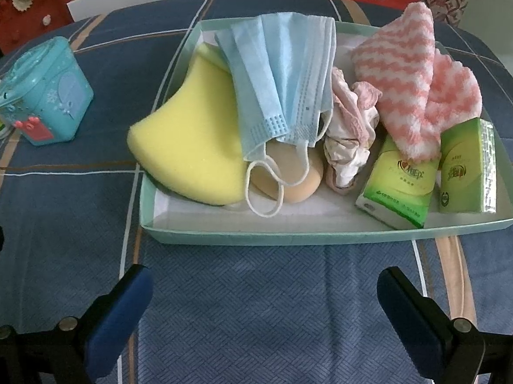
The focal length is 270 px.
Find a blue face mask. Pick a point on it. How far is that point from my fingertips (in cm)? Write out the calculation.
Where the fingertips would meet: pixel (264, 262), depth ≈ 12.9 cm
Blue face mask: pixel (282, 81), depth ≈ 14.2 cm
Ahead = object depth − fingertip depth = 14.2 − 12.9 = 1.3 cm
Right of the fingertips ≈ 1.0 cm
Down from the fingertips ≈ -9.6 cm
Total distance = √(ahead² + right² + down²) = √(1.3² + 1.0² + (-9.6)²) = 9.7 cm
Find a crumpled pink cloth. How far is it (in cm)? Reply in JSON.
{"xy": [348, 129], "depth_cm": 15.4}
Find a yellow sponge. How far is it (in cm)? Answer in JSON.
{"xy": [190, 141], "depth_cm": 14.8}
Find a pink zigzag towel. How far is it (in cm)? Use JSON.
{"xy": [412, 75], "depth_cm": 16.2}
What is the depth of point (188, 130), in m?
0.148
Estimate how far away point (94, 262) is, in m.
0.159
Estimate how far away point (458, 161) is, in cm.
15.1
